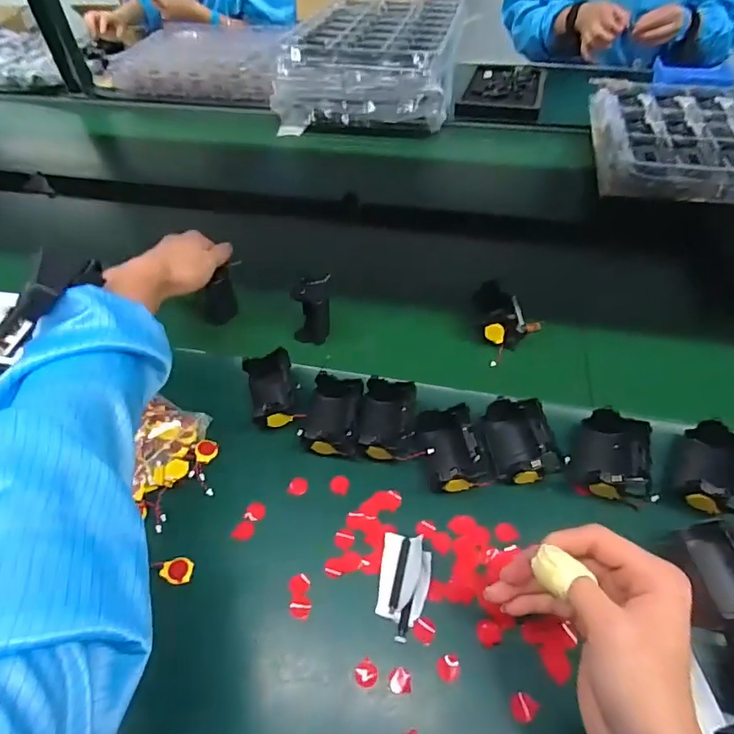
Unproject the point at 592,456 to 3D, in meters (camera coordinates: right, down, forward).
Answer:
(0.196, 0.078, 0.434)

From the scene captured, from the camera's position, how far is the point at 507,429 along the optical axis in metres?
0.452

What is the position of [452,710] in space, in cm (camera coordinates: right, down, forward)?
(5.8, 23.1, 33.6)

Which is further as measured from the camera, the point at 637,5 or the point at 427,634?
the point at 637,5

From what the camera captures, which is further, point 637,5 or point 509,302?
point 637,5

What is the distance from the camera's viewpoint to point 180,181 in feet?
3.938

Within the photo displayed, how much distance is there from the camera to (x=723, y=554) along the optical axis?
0.391 meters

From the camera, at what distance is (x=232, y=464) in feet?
1.495

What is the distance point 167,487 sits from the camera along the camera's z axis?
439mm

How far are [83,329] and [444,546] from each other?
31.5cm

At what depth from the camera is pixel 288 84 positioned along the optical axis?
0.907 metres

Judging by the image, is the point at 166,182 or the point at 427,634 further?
the point at 166,182

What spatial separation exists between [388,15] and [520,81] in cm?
30.3

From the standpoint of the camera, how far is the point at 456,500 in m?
0.432

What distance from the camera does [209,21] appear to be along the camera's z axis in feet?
4.032

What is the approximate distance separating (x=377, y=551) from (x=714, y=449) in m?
0.305

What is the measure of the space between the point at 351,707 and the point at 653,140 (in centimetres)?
81.0

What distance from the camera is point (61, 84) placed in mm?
1049

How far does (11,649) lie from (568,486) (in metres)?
0.393

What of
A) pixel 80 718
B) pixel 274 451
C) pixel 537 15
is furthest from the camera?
pixel 537 15

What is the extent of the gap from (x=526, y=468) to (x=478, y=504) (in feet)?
0.174

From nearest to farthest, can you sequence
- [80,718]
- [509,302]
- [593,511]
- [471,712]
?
[80,718], [471,712], [593,511], [509,302]

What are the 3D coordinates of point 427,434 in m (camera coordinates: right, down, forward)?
(0.055, 0.062, 0.457)
